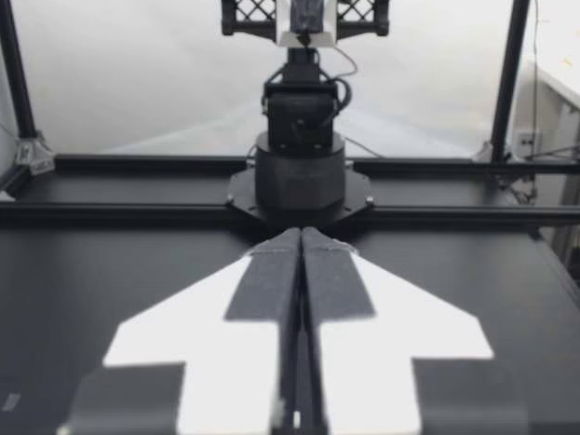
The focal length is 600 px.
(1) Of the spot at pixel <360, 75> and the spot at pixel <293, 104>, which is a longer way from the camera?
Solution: spot at pixel <360, 75>
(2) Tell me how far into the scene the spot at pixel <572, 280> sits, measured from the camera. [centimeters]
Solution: 65.8
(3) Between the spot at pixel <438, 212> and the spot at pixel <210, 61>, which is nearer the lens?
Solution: spot at pixel <438, 212>
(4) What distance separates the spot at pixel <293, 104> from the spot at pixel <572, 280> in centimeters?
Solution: 36.9
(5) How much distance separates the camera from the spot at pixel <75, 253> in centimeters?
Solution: 72.8
